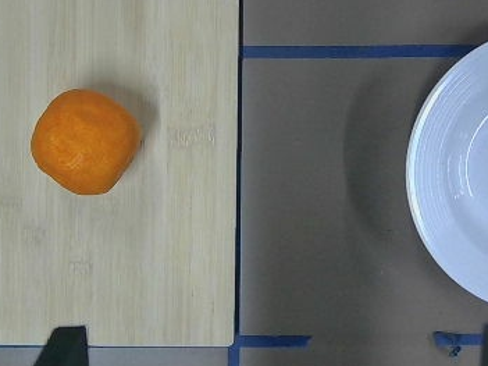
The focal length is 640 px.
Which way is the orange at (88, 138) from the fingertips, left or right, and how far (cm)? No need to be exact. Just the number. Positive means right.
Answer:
-11
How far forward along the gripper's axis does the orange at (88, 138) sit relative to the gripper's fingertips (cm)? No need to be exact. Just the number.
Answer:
28
